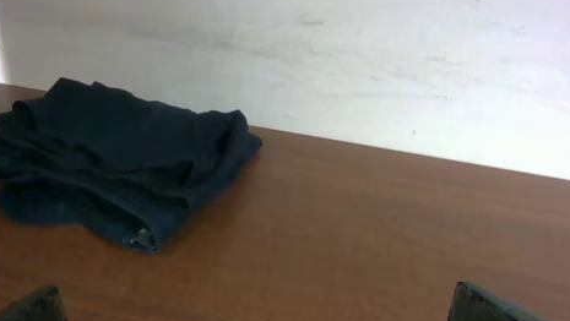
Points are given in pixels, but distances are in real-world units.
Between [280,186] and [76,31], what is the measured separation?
40.6 centimetres

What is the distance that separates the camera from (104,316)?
28.5 centimetres

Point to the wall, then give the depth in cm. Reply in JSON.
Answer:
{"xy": [359, 43], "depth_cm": 56.2}

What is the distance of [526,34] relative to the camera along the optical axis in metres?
0.53

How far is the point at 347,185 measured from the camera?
0.51m

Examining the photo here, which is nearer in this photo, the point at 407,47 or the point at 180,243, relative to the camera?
the point at 180,243

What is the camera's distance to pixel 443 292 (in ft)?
1.19

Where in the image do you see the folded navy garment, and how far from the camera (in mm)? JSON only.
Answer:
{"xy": [107, 158], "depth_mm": 397}

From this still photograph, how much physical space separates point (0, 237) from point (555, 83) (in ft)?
2.23

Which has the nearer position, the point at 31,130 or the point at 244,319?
the point at 244,319

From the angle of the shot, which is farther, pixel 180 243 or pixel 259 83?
pixel 259 83

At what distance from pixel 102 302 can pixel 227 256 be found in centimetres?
11.2

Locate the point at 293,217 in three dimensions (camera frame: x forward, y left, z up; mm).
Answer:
(430, -8, -61)

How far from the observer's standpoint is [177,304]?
0.30 metres

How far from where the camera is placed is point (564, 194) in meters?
0.57

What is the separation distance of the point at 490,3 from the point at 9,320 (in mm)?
596

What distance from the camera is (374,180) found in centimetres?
52.9

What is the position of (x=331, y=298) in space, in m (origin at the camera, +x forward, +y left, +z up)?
(0.336, -0.039, -0.116)

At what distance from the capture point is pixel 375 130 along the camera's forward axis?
617 mm
